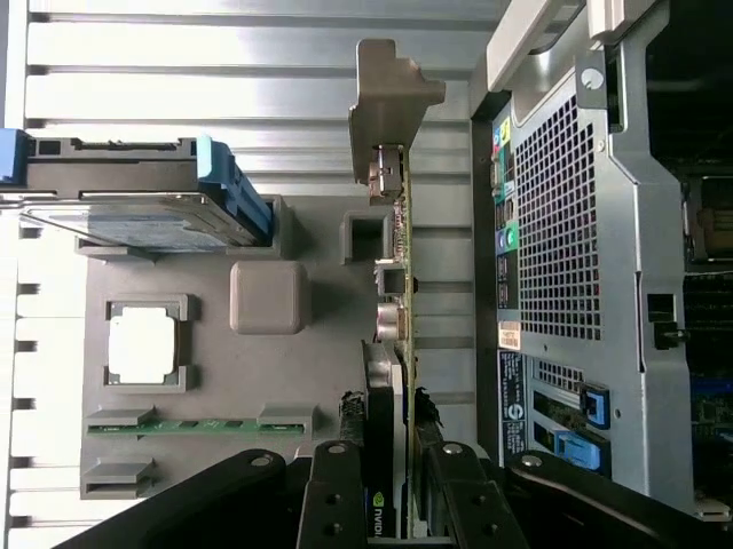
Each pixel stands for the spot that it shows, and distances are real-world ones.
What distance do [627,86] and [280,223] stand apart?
0.632ft

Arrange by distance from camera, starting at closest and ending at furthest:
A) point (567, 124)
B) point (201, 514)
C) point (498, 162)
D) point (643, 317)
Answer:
point (201, 514) < point (643, 317) < point (567, 124) < point (498, 162)

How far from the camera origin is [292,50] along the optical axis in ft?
1.10

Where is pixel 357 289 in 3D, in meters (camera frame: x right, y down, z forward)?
(-0.005, 0.007, 0.319)

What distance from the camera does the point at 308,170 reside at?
0.33 m

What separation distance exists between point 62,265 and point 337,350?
20.6 cm

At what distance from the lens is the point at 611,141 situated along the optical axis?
0.18 m

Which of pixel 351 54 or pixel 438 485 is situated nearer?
pixel 438 485

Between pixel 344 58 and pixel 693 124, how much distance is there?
0.26 meters

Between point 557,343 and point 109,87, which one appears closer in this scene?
point 557,343

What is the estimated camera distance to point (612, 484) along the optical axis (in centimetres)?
9.1

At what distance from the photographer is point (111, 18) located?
0.33m

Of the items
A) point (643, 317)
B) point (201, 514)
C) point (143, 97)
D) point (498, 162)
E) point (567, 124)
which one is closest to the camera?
point (201, 514)

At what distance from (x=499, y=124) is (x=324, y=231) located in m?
0.14

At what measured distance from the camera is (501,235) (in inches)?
11.80

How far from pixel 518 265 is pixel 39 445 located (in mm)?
344

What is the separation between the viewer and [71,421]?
1.021ft

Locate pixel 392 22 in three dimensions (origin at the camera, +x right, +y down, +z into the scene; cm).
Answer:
(2.0, -19.5, 33.8)

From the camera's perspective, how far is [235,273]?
0.18 m

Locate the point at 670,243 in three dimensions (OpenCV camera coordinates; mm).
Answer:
(109, -13, 159)

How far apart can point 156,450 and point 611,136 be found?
322mm

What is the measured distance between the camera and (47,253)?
0.32m
